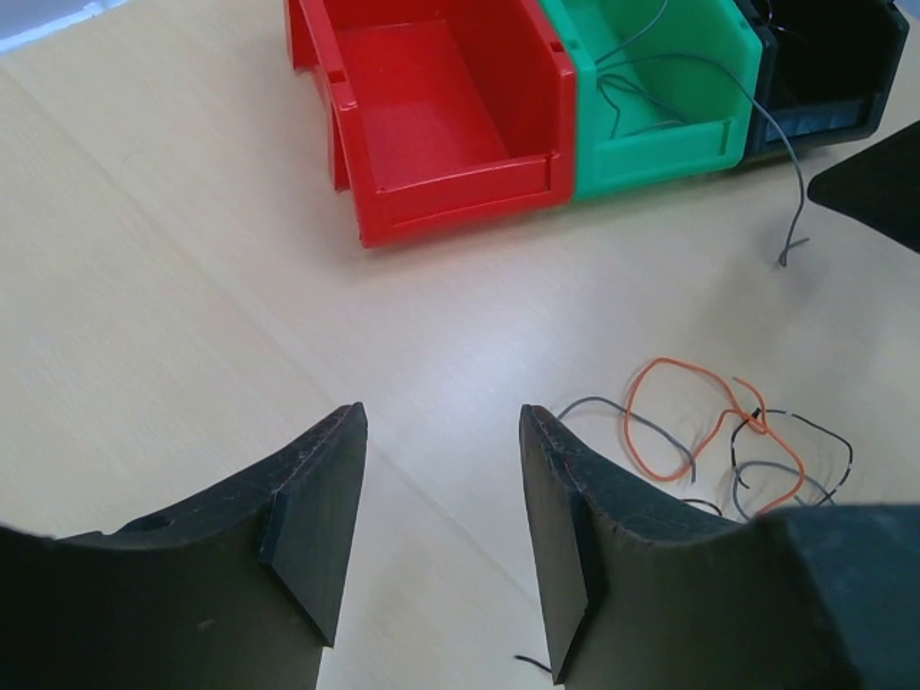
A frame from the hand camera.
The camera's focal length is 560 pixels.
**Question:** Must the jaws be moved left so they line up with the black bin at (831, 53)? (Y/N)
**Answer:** N

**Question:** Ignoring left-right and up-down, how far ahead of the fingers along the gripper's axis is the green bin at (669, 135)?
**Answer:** about 21 cm

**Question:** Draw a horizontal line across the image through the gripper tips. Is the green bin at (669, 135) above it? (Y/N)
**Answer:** Y

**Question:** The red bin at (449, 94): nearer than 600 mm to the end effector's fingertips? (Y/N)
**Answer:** Y

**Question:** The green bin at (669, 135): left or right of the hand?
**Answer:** right

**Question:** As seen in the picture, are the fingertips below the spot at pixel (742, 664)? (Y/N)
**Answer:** N

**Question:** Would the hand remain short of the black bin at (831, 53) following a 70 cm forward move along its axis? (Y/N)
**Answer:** N

